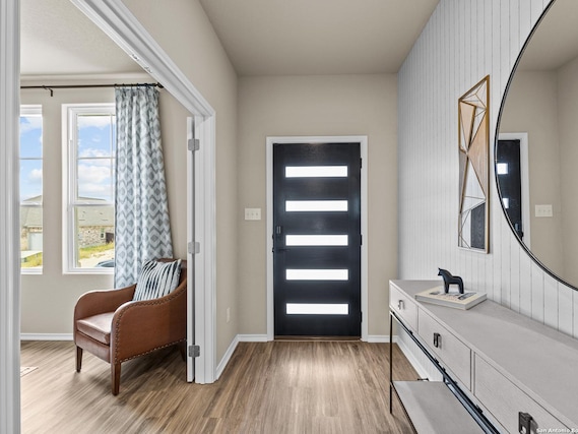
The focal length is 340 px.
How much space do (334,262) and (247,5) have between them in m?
2.38

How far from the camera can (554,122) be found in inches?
47.7

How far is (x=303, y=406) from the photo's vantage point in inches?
89.0

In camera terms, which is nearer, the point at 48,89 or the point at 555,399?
the point at 555,399

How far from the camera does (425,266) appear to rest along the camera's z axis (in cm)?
268

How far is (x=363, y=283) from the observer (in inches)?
136

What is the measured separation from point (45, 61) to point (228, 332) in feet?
10.0

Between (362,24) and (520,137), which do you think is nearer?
(520,137)

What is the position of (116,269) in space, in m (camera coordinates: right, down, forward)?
(-1.67, 0.51, 3.33)

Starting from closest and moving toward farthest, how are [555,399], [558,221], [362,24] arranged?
[555,399] → [558,221] → [362,24]

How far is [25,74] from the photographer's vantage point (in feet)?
11.5

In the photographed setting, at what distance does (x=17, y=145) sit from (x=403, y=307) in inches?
72.6

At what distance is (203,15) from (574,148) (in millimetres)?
2421

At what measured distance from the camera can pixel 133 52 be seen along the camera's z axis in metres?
1.64

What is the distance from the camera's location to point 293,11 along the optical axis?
2.47 metres

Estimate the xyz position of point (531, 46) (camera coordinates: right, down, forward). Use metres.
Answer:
(0.99, -0.70, 1.35)

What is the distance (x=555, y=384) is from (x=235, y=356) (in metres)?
2.74

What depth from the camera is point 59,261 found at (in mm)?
3561

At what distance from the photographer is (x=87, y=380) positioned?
2715mm

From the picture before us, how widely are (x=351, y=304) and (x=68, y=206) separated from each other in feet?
10.2

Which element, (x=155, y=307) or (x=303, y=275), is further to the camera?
(x=303, y=275)

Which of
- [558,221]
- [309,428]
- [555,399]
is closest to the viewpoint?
[555,399]

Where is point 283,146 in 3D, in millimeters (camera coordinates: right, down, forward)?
(-49, -733, 3543)
